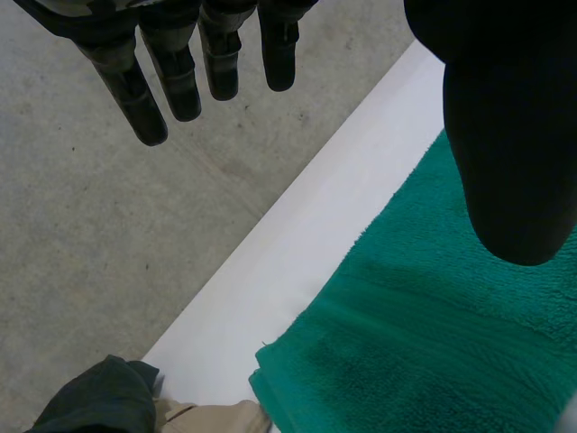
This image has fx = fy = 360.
is the spot at [290, 253] more distant from the lens than the spot at [36, 354]
Write 1 for yes and 0 for no.
Answer: 0
Which is nearer in depth, the spot at [285, 175] or the spot at [59, 86]?
Answer: The spot at [59, 86]
How far away does the spot at [246, 345] sit from the point where this was shot? Roughly is fine. Say it as you would aloud.
Answer: Thirty-six centimetres
